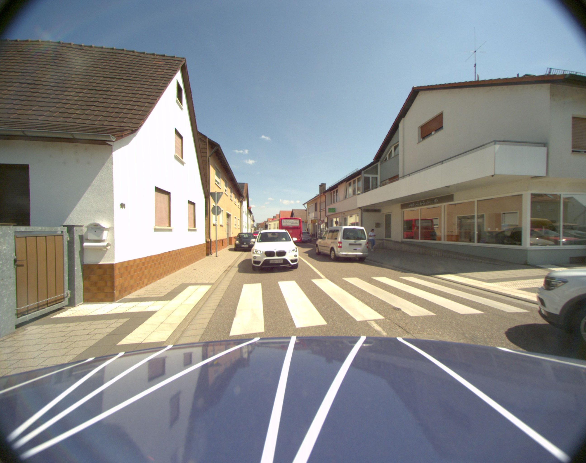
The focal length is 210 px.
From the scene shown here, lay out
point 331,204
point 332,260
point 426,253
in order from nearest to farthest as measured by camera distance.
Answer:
point 332,260
point 426,253
point 331,204

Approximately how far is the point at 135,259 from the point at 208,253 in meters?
7.37

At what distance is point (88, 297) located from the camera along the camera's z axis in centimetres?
426

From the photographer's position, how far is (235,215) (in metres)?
25.6

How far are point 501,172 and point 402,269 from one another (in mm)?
4845

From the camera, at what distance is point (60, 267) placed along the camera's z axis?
3924mm

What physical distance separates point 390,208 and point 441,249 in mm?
5719

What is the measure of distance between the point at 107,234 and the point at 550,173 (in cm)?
1399

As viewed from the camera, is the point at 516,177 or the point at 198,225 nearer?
the point at 516,177

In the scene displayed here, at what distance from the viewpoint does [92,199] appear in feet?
14.0

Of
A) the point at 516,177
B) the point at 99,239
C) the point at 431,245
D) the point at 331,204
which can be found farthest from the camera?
the point at 331,204

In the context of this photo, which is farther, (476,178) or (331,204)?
(331,204)

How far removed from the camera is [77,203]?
423 centimetres

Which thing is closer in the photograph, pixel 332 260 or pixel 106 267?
pixel 106 267

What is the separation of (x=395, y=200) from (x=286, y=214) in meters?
63.6

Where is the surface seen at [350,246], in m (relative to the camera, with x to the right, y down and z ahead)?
(2.57, 0.58, 9.42)

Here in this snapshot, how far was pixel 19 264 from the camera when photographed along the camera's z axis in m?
3.27

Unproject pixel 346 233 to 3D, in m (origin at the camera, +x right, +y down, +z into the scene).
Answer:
(2.43, -0.01, 9.53)

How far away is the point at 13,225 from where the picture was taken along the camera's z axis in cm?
415

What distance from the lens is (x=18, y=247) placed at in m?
3.27

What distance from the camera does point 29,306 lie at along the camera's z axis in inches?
134

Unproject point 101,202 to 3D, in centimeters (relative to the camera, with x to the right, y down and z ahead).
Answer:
(-403, -66, 431)

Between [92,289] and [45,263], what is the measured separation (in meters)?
0.90
